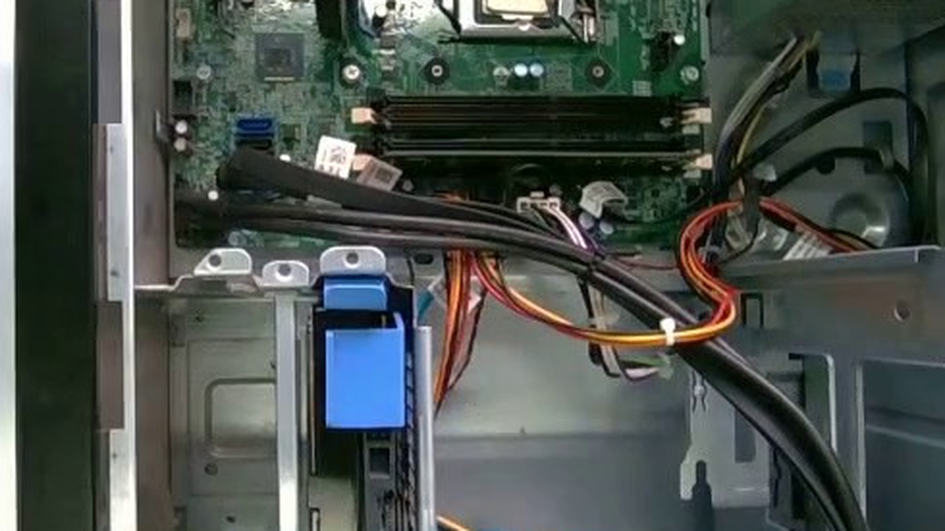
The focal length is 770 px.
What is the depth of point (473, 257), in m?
0.287
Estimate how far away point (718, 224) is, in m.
0.335
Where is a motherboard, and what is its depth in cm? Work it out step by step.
Pixel: (452, 2)
Opposite edges: (170, 28), (701, 28)
Apparent span = 701 − 170 = 531 px
Real span ≈ 24.4 cm
Depth = focal length × real span / apparent span = 770 × 24.4 / 531 = 35.4 cm
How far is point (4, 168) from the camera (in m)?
0.354
